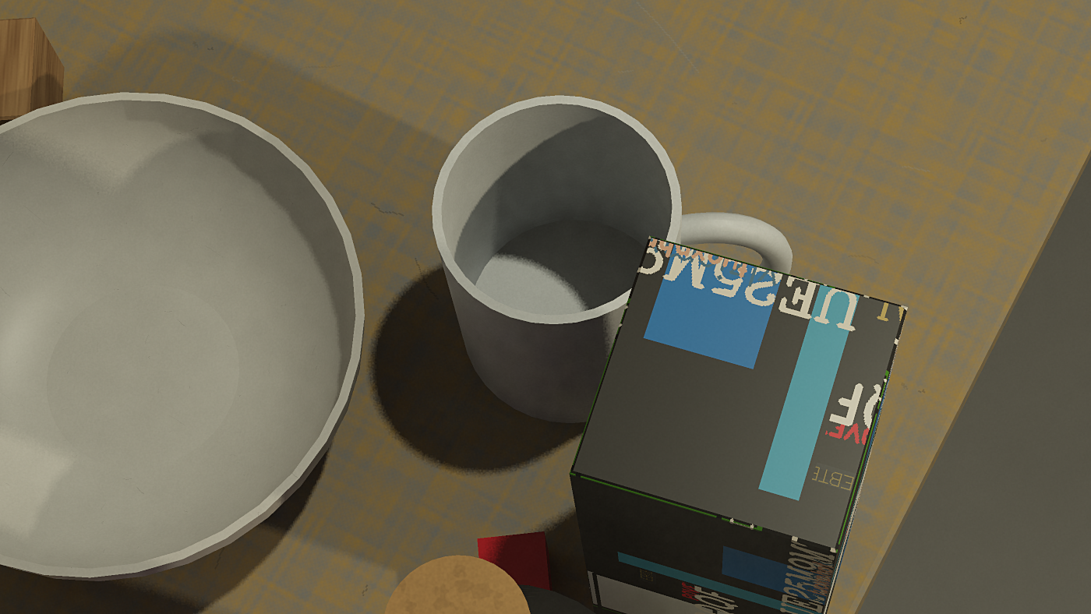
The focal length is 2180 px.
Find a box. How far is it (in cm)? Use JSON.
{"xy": [729, 438], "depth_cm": 55.6}
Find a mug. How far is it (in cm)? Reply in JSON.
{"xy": [561, 243], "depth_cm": 78.8}
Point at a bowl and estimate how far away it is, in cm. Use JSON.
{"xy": [162, 332], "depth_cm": 78.5}
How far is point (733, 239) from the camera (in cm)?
70.0
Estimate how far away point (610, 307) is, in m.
0.677
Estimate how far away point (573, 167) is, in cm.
74.8
